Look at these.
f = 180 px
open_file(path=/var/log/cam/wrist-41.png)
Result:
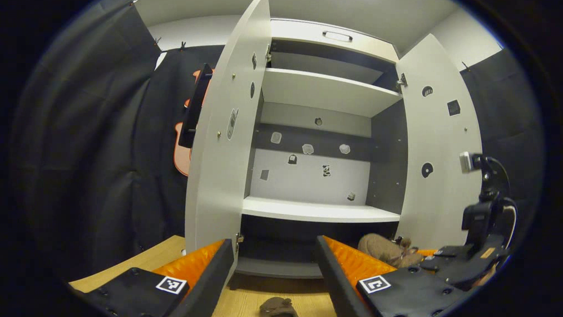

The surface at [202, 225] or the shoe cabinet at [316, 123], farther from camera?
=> shoe cabinet at [316, 123]
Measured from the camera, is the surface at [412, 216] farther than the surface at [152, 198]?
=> no
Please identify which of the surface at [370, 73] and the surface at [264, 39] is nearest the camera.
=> surface at [264, 39]
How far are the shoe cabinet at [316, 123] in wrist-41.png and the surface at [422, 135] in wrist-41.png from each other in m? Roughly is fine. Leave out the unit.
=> 0.37
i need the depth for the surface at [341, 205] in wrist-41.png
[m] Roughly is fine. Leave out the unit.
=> 0.62
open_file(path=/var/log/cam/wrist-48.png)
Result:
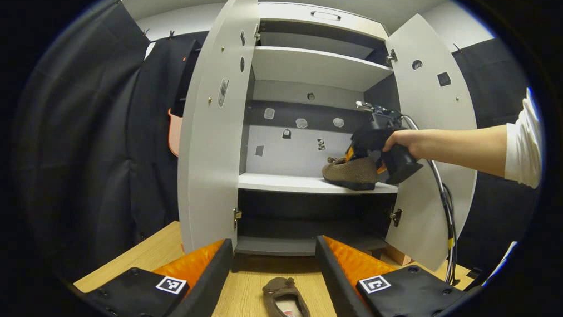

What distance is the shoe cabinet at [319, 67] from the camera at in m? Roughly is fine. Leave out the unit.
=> 0.58
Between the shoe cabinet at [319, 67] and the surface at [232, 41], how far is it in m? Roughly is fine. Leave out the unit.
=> 0.43
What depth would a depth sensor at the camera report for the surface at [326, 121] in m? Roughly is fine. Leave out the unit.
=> 0.74
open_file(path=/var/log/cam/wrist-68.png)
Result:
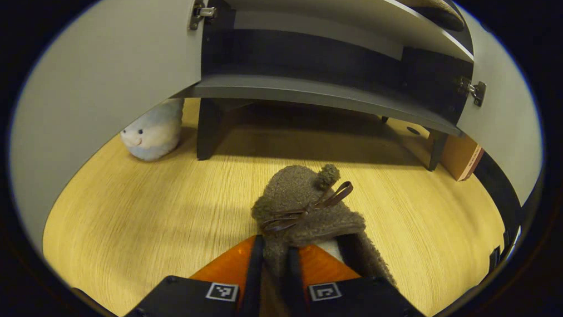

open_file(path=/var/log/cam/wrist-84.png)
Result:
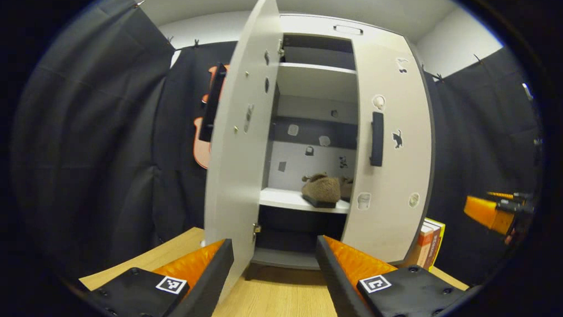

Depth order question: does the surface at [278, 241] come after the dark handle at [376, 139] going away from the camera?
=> yes
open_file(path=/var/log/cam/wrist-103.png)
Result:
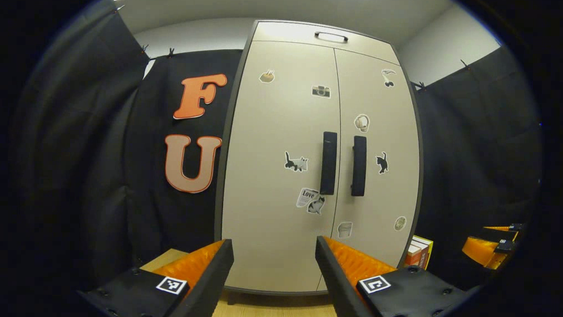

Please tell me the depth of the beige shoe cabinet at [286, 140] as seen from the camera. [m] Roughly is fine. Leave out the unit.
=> 0.40
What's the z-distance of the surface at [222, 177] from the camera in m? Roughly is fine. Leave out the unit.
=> 0.38
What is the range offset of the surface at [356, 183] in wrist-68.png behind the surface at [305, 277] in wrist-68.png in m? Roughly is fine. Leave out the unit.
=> 0.20
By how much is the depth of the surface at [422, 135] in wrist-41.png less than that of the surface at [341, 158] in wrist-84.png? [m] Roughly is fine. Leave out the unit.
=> 0.36
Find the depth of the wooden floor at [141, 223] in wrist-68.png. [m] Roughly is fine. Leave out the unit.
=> 0.16
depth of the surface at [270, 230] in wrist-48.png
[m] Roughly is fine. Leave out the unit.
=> 0.56
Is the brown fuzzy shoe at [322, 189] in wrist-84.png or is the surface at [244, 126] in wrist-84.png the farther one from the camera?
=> brown fuzzy shoe at [322, 189] in wrist-84.png
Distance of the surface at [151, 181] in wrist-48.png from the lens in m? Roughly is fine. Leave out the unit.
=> 0.82
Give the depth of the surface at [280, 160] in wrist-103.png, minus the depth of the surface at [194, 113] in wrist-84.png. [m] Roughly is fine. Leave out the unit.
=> -0.53
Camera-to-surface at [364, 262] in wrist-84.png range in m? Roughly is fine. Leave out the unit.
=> 0.09
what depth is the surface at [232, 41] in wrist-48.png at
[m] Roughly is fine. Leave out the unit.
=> 0.25
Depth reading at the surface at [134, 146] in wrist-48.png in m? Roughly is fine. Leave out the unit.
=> 0.72
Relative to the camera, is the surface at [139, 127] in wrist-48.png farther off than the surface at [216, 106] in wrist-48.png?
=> yes
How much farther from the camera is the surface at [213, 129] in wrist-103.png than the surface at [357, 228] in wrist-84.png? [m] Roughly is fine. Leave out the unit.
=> 0.44
